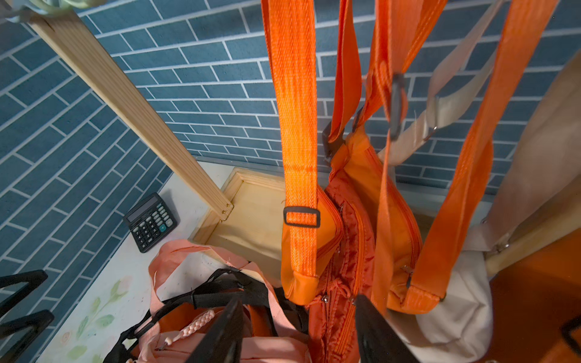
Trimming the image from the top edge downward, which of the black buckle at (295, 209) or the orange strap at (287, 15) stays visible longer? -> the black buckle
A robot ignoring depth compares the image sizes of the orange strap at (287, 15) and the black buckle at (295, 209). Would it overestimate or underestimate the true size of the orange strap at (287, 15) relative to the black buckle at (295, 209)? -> overestimate
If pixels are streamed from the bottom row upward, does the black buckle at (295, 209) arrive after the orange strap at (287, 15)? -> no
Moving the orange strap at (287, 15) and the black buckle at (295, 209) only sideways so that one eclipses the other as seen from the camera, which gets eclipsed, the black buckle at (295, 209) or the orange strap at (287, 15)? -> the black buckle
